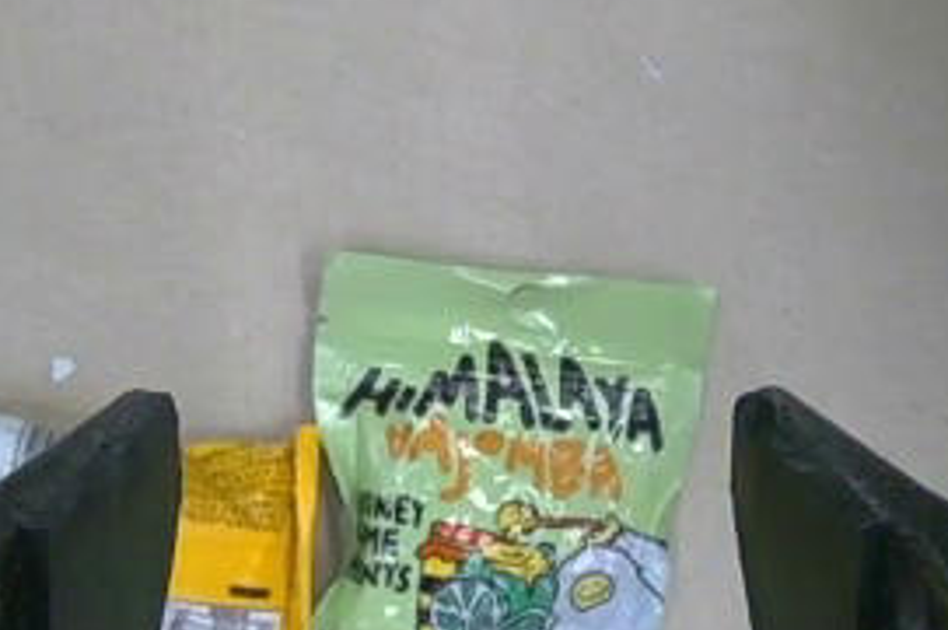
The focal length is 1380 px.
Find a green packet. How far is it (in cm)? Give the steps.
Location: (494, 481)
Opposite edges: (326, 461), (673, 505)
Apparent span = √((673 − 326)² + (505 − 461)²) = 350 px
True span ≈ 8.0 cm
Distance from the camera = focal length × true span / apparent span = 1380 × 8.0 / 350 = 31.5 cm
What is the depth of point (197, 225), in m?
0.316
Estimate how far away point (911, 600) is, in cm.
9.1
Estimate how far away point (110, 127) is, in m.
0.316
